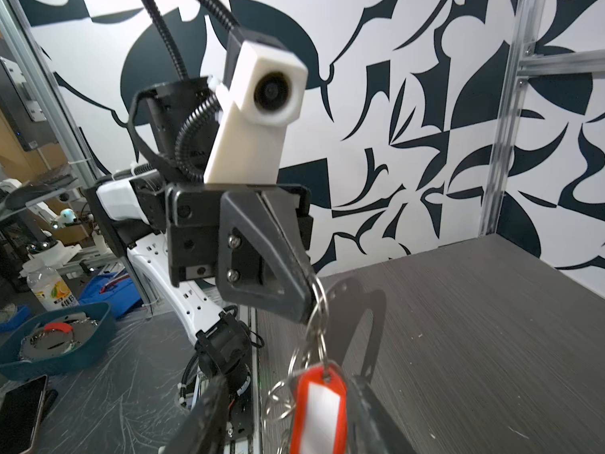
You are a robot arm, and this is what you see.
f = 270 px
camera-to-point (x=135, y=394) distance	51.6 centimeters
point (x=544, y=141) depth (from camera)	67.1 centimeters
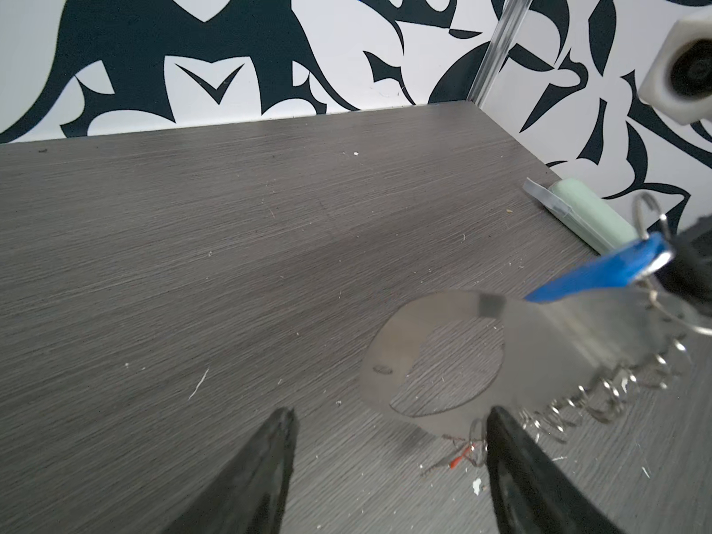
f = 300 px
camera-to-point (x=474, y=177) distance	50.6 centimeters
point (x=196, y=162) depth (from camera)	40.3 centimeters
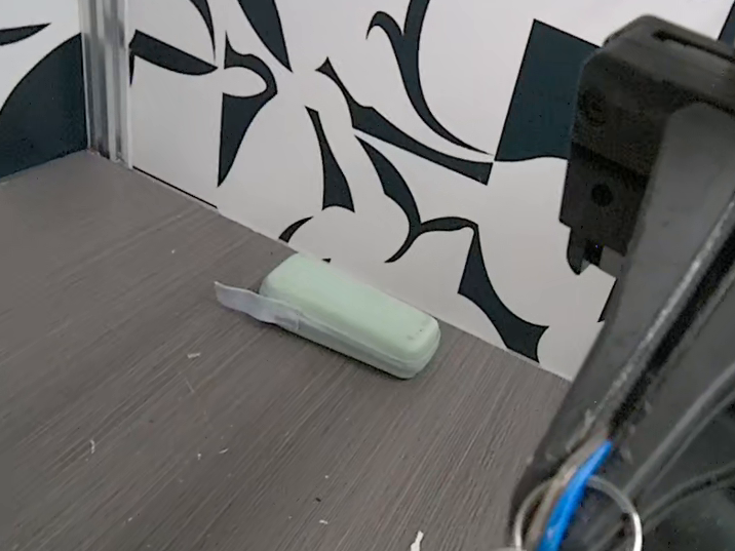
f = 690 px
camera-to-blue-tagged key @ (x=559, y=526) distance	9.2 centimeters
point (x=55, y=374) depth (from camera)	60.0 centimeters
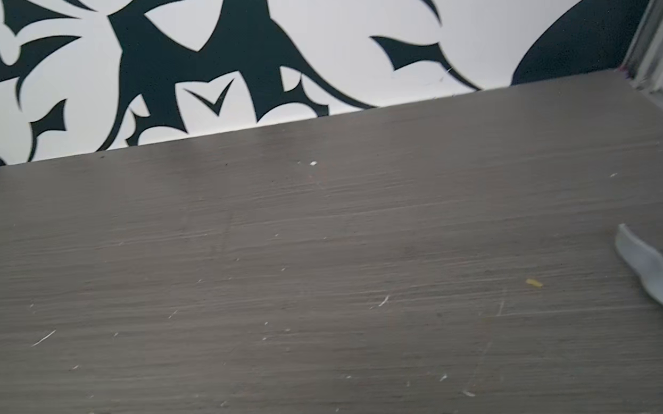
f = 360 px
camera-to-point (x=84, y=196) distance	48.8 centimeters
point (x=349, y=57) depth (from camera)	54.4 centimeters
